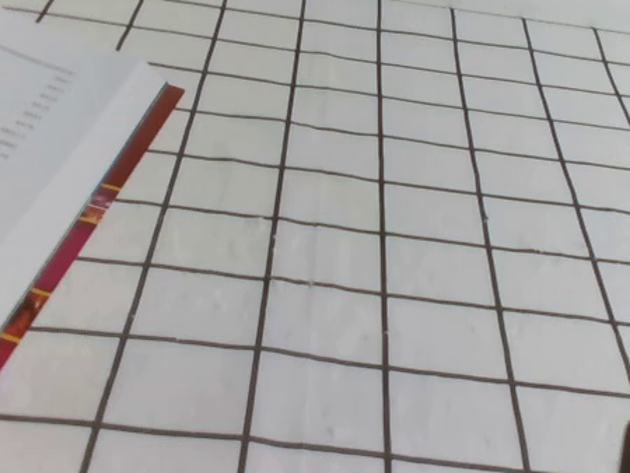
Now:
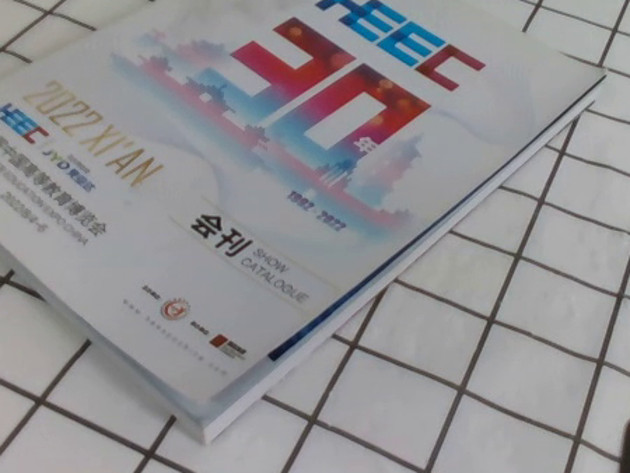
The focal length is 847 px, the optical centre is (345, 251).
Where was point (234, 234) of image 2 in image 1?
out of view
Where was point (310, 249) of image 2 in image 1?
out of view
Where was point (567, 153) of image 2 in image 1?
[186, 154]
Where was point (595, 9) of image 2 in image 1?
[191, 22]
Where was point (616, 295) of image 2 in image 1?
[263, 279]
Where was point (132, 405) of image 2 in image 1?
out of view
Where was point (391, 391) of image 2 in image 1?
[3, 452]
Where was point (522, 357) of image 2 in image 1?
[168, 368]
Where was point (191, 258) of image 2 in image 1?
out of view
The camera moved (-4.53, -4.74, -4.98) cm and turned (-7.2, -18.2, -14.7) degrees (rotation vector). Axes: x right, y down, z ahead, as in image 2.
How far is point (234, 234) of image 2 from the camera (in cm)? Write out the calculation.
Match in image 1: out of view, so can't triangulate
Estimated depth ≈ 37.5 cm
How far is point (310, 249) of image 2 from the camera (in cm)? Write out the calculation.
Match in image 1: out of view, so can't triangulate
Estimated depth ≈ 37.4 cm
